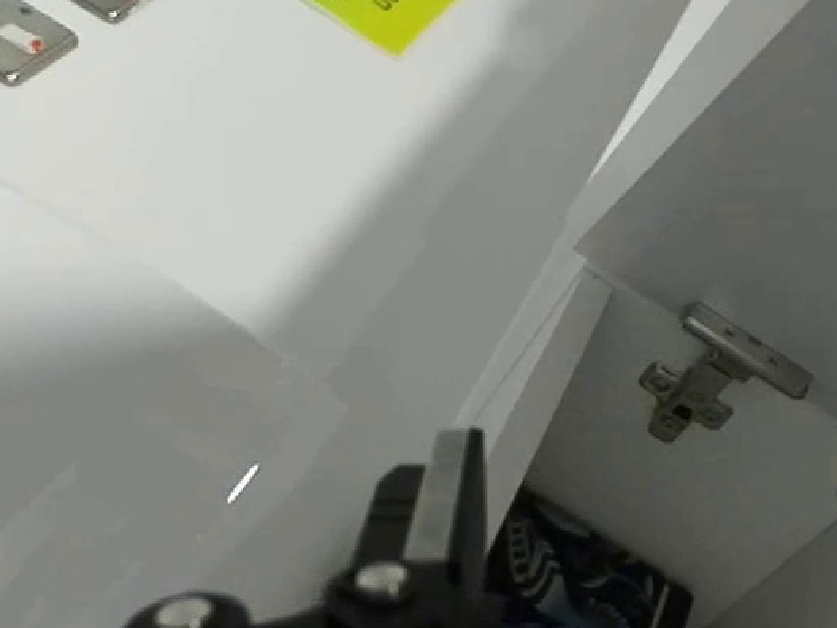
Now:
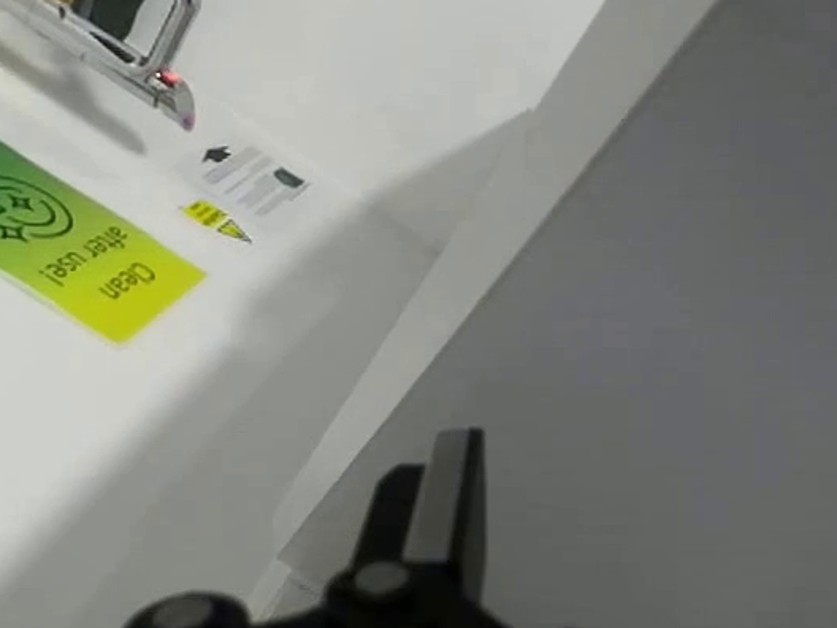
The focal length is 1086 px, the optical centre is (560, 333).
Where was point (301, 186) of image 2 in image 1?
out of view
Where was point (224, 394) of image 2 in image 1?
[493, 103]
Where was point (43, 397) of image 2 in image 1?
[333, 105]
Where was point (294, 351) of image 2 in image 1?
[555, 60]
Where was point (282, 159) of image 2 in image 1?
out of view
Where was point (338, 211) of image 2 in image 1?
out of view
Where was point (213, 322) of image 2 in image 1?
[478, 32]
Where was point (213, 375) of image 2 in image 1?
[481, 84]
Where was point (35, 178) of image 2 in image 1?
out of view
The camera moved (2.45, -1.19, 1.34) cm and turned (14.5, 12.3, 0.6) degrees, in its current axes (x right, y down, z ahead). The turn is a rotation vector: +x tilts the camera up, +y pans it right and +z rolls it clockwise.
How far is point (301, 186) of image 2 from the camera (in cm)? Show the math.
Match in image 1: out of view, so can't triangulate
Estimated depth ≈ 152.2 cm
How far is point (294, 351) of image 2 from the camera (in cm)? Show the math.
Match in image 1: (555, 60)
Lens distortion: small
Corrected for the turn = (555, 60) rotated by (-14.5, -12.3, -0.6) degrees = (319, 340)
Shift in x = 319 - 294 = 25 px
Pixels from centre = 319 - 560 = -241 px
Depth = (focal length * move right - pixels from centre * move ahead) / shift = (1086 * 2.45 - (-241) * 1.34) / 25 = (2660.7 - (-322.94)) / 25 = 2983.64 / 25 = 119.3 cm
